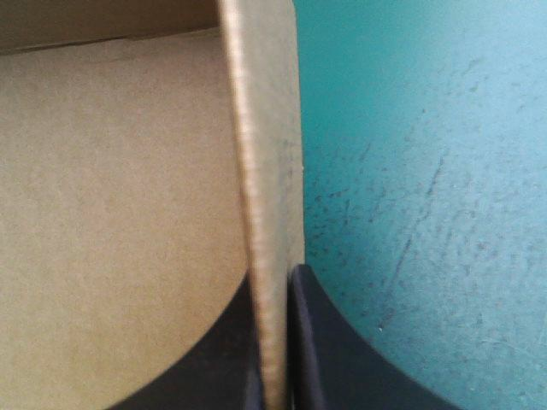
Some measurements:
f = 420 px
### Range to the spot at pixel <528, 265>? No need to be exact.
23 centimeters.

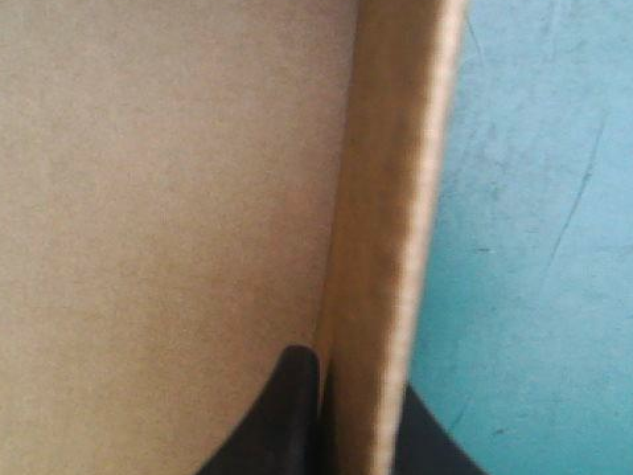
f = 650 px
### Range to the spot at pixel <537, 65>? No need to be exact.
20 centimeters.

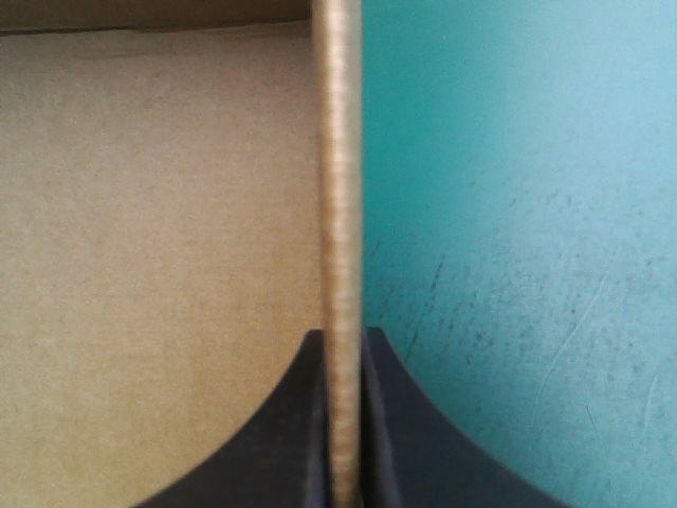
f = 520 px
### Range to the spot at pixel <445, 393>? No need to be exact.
30 centimeters.

